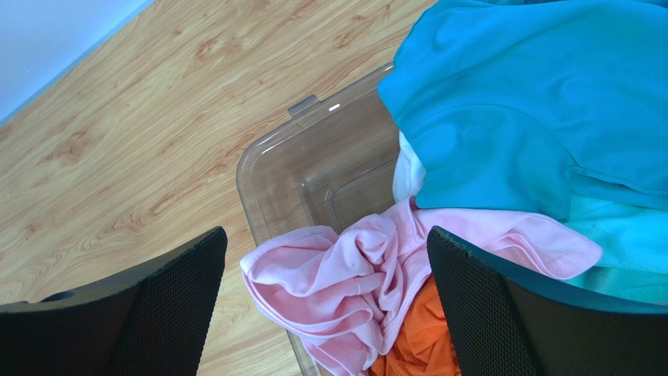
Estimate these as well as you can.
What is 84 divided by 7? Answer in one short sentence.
84 divided by 7 is 12.
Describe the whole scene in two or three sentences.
A clear plastic bin sits on a light wood-grain surface, with pink, orange, white and blue-green cloth in and over it. Two dark gripper fingers reach in from the bottom edge of the photo.
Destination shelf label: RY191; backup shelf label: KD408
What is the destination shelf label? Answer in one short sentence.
The destination shelf label is RY191.
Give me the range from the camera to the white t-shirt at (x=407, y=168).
346 mm
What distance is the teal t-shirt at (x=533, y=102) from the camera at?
265 mm
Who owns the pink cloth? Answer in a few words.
Can't tell from the photo.
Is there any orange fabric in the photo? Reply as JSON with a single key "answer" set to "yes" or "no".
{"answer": "yes"}
